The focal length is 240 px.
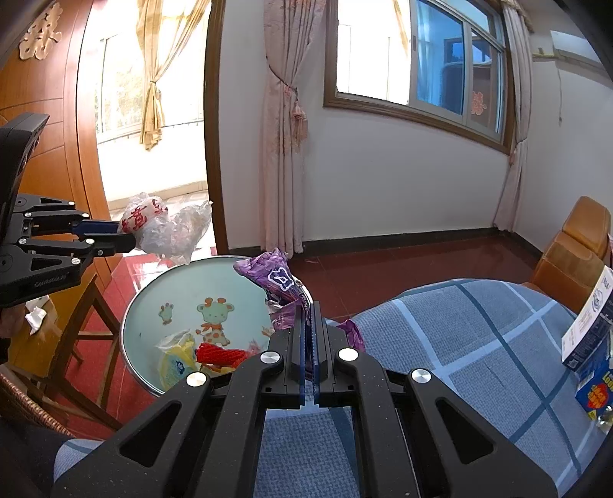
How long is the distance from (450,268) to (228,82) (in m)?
1.74

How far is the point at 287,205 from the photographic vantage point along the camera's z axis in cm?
108.7

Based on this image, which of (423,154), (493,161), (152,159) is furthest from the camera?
(152,159)

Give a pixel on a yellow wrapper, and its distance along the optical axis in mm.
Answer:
(178,360), 220 mm

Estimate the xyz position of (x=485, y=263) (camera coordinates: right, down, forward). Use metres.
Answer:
(1.467, 0.101, 1.497)

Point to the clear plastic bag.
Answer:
[165,230]

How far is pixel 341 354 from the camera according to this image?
78 millimetres

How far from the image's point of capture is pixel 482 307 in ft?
0.76

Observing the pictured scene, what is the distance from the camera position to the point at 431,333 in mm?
205

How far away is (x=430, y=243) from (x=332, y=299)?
1.03 metres

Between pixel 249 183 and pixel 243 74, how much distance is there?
542 millimetres

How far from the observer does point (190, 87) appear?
1964 mm

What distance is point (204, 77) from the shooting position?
0.79 m

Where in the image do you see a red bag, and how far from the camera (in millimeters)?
[220,354], 285 millimeters

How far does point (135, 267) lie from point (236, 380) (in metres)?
1.67

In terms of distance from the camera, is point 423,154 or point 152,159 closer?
point 423,154

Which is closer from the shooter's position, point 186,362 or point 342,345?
point 342,345

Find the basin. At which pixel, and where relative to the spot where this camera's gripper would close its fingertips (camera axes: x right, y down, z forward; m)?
[153, 291], offset (-0.201, 0.018, 0.139)

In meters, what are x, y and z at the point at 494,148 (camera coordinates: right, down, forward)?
(1.627, -0.871, 1.375)

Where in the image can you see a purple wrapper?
[276,280]

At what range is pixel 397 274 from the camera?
1.36 m

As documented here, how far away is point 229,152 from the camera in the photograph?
1009 millimetres
